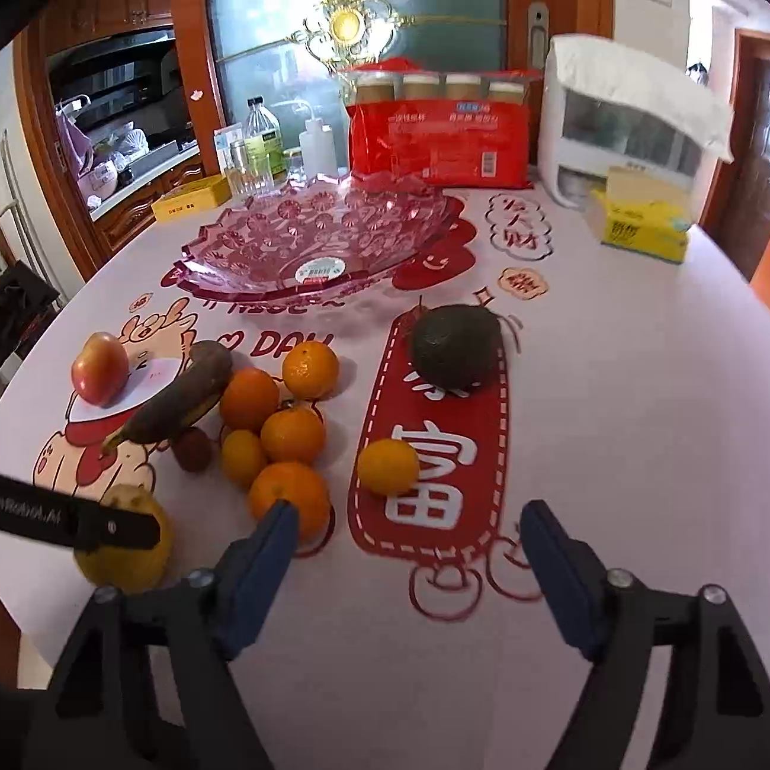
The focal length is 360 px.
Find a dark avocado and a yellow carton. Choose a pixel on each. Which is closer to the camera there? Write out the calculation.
Dark avocado: at (455, 340), depth ≈ 21.9 cm
Yellow carton: at (643, 215), depth ≈ 34.9 cm
Depths: 21.9 < 34.9
Closer to the camera: dark avocado
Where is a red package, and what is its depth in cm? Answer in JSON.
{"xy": [452, 143], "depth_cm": 43.9}
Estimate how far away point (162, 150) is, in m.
1.110
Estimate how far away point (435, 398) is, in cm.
25.3
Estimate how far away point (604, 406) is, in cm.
24.4
